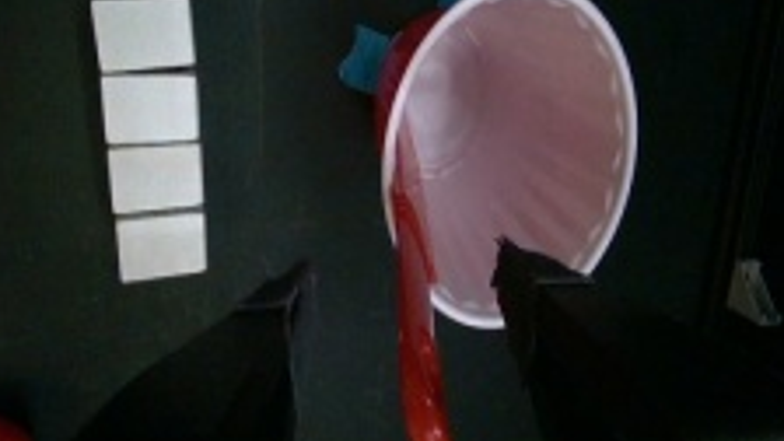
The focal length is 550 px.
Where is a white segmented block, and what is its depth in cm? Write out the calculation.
Position in the image: (152, 134)
Edges: (106, 111), (197, 106)
Apparent size = sqrt((197 - 106)**2 + (111 - 106)**2) = 91 px
Actual size ~ 3.6 cm
Distance = focal length * actual size / apparent size = 550 * 3.6 / 91 = 21.8 cm
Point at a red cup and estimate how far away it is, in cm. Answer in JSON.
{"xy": [526, 134], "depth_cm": 28.2}
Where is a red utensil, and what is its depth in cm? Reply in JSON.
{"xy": [418, 292], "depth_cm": 15.0}
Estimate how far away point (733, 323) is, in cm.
40.1
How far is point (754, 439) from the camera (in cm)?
7.2
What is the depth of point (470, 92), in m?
0.314
